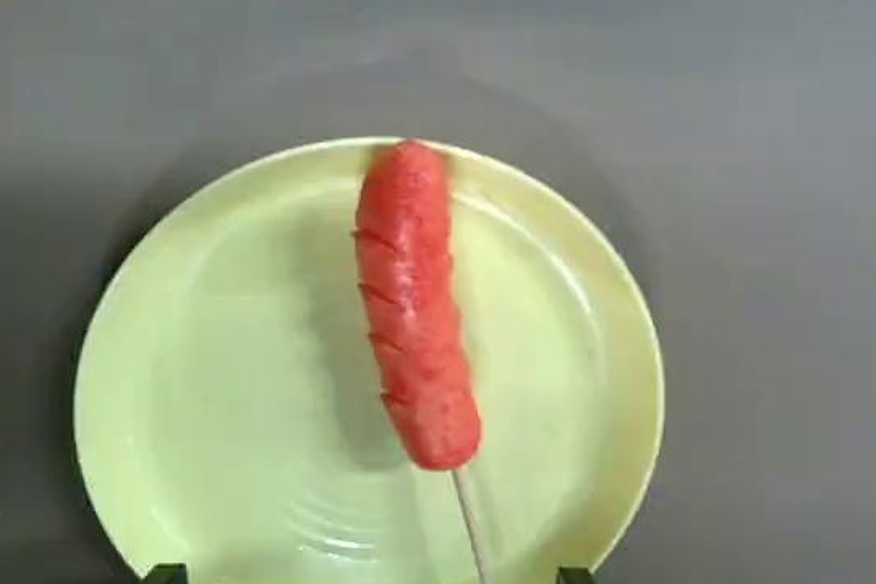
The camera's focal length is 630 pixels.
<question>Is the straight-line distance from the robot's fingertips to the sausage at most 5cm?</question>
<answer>nope</answer>
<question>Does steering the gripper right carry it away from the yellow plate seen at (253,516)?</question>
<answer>yep</answer>
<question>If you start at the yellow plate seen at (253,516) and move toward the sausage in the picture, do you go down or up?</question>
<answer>up</answer>
